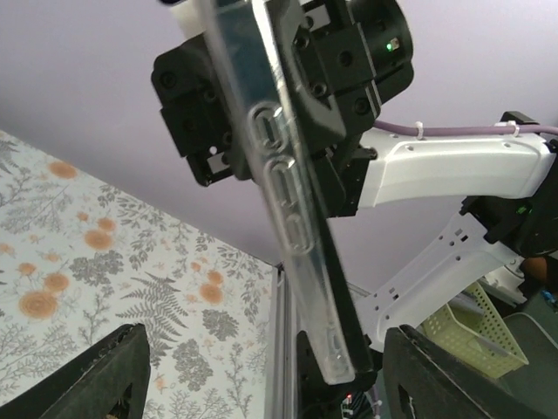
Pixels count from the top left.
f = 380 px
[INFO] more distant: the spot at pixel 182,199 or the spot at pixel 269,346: spot at pixel 182,199
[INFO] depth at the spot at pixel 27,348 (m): 0.395
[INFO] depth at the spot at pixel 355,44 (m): 0.179
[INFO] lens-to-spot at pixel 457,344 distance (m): 0.833
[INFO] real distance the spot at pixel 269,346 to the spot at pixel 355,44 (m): 0.512
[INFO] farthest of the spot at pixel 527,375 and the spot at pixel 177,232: spot at pixel 527,375
